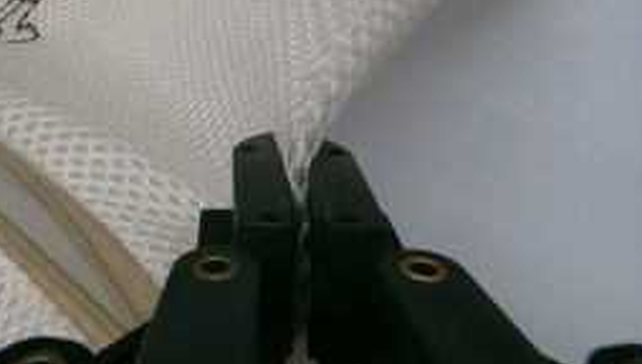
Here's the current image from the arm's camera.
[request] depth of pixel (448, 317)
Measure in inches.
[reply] Approximately 2.5 in.
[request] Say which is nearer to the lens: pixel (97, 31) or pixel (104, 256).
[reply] Pixel (104, 256).
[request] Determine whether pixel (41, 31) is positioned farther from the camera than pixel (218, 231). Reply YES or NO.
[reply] YES.
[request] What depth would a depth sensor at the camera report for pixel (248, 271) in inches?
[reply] Approximately 2.8 in.
